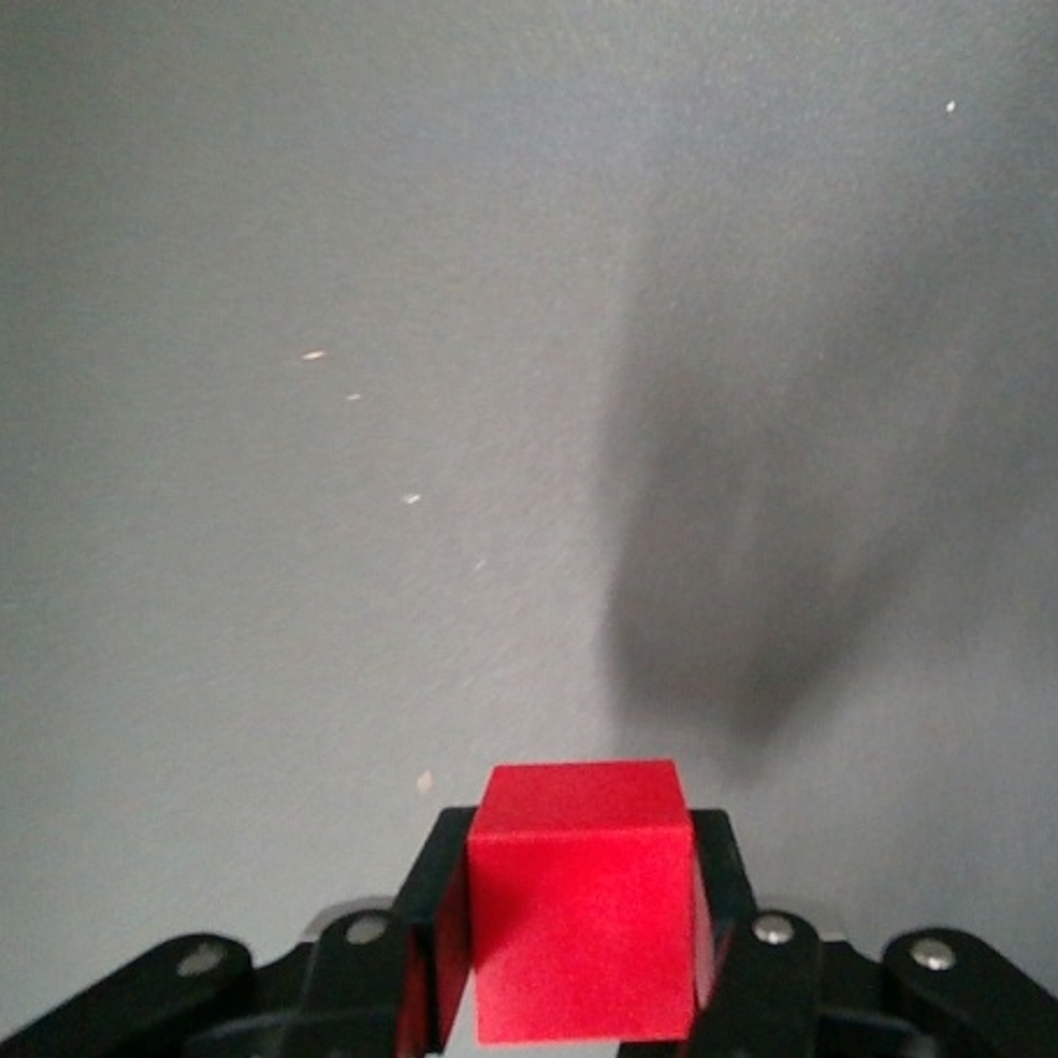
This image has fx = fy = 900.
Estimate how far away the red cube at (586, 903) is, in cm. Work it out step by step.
Physical size ≈ 4.5 cm
Endpoints: (581, 765), (591, 1041)
Size in pixels = √((591 - 581)² + (1041 - 765)²) = 276 px
Distance = focal length · physical size / size in pixels = 900 · 4.5 / 276 = 14.7 cm
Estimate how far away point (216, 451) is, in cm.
20.1
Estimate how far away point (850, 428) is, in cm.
17.3
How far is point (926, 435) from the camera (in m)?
0.170
